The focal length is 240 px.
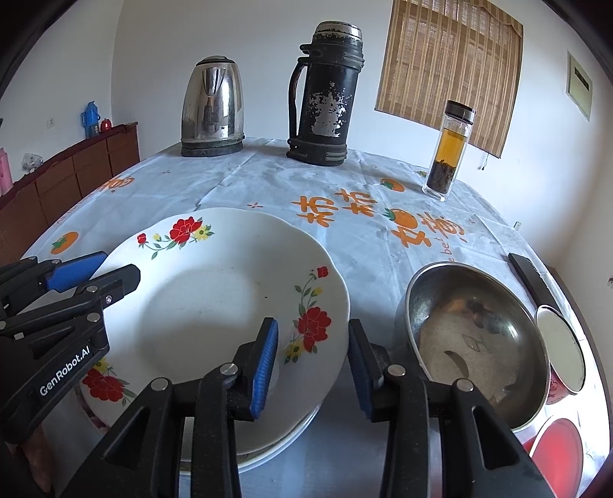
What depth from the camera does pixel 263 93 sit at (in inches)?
53.58

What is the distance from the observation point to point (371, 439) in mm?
108

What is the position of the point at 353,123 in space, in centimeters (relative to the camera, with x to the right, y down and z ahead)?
(32.9, -102.4, 148.4)

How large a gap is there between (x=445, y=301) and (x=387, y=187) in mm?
325

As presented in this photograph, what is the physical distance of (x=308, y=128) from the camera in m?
0.425

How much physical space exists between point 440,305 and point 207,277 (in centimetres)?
17.3

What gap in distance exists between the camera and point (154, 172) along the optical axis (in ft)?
1.227

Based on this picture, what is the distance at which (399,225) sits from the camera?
1.005 feet

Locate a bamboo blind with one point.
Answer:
(448, 65)

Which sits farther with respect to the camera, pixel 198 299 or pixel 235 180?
pixel 235 180

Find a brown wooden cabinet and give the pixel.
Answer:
(69, 172)

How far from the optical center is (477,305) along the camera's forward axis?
0.459ft

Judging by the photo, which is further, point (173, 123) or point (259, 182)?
point (173, 123)

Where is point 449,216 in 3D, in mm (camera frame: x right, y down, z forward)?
(258, -87, 371)

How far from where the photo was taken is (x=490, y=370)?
0.118 meters

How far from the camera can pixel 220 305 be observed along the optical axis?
154 mm

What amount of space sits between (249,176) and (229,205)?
4.28 inches

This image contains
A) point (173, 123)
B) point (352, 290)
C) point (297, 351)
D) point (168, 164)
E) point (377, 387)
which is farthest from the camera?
point (173, 123)

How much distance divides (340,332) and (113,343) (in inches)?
5.74
